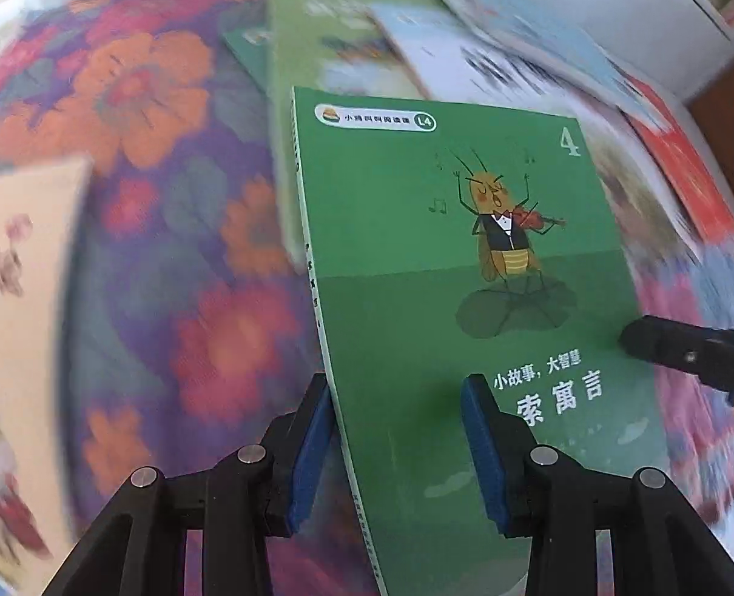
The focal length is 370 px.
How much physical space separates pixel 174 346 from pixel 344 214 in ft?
0.251

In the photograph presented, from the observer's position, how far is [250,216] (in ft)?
0.458

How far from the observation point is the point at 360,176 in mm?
137

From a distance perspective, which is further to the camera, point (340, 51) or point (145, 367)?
point (340, 51)

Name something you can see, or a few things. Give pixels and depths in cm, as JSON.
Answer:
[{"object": "floral cloth", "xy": [159, 127], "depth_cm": 14.3}, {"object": "green book", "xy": [463, 278], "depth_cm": 13.6}]

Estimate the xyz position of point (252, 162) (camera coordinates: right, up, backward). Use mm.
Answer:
(-50, 57, -148)

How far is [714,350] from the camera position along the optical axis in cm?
9.4

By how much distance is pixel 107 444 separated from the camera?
0.323 feet

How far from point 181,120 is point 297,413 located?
143 mm

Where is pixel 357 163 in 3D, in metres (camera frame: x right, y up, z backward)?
(-0.004, 0.052, -0.138)

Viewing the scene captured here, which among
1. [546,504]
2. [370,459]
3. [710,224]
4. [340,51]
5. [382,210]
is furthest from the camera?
[710,224]

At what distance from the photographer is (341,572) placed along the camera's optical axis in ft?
0.343

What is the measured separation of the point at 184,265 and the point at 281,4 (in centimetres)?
17.8

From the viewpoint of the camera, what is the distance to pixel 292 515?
2.62 inches

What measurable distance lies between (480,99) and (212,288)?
0.537ft

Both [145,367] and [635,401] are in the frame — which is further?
[635,401]

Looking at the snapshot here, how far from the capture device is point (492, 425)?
3.48 inches

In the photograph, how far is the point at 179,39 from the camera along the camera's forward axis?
6.41 inches
